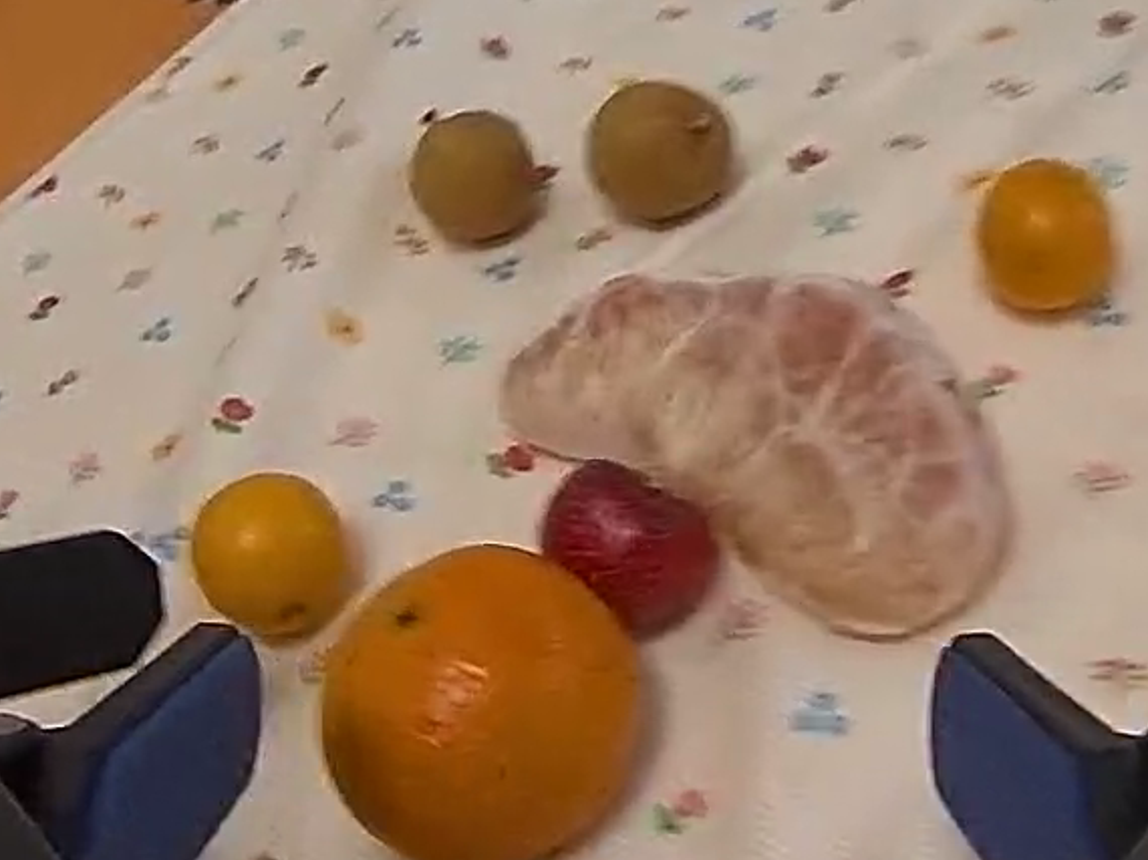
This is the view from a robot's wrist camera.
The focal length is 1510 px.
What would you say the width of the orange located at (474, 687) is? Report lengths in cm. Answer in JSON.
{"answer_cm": 4.2}
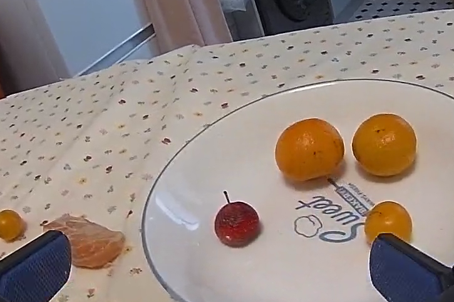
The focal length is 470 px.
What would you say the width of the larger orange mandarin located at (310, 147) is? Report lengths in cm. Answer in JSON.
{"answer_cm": 4.2}
